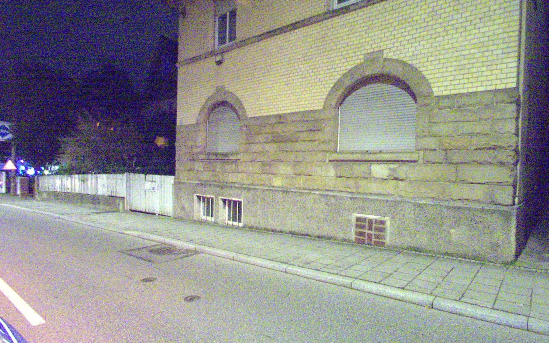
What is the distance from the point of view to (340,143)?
7.14m

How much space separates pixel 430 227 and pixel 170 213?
8.45 m

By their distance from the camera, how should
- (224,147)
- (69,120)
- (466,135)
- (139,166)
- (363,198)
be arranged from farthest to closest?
(69,120), (139,166), (224,147), (363,198), (466,135)

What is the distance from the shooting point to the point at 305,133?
7455 millimetres

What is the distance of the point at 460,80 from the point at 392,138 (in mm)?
1490

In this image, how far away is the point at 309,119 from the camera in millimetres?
7419

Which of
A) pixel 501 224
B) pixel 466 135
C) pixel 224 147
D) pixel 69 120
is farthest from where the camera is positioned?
pixel 69 120

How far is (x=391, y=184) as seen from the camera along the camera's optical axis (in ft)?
20.3

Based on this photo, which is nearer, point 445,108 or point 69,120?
point 445,108

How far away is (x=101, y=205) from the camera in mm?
14503

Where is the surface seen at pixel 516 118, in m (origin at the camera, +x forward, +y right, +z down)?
(4.99, 3.66, -0.78)

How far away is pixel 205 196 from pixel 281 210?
2954 mm

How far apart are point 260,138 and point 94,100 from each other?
38322mm

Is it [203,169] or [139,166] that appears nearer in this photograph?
[203,169]

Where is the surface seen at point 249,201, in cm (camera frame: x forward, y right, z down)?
(854, -66, 76)

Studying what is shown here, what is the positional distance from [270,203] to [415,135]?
3.63 meters

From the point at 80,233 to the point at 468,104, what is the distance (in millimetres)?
9438

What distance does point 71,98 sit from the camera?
95.0ft

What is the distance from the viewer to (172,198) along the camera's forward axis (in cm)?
1117

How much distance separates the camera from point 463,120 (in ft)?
17.8

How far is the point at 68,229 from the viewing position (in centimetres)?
956

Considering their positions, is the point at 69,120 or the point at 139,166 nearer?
the point at 139,166

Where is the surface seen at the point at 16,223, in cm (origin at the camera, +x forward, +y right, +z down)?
(1123, -898, 174)
